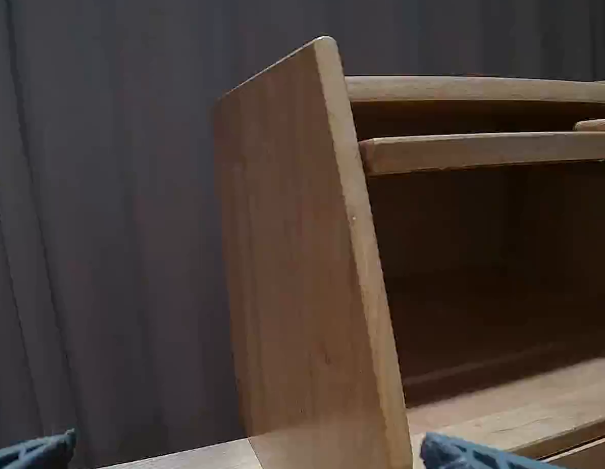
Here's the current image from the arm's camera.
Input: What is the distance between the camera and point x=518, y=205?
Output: About 67.0 centimeters
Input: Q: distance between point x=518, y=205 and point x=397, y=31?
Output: About 67.4 centimeters
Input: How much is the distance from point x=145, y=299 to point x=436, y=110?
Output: About 84.2 centimeters
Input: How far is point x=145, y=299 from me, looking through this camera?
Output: About 104.0 centimeters
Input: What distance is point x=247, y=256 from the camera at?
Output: About 46.3 centimeters
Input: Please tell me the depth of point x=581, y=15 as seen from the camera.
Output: About 135.5 centimeters
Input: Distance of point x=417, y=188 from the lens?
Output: About 67.2 centimeters
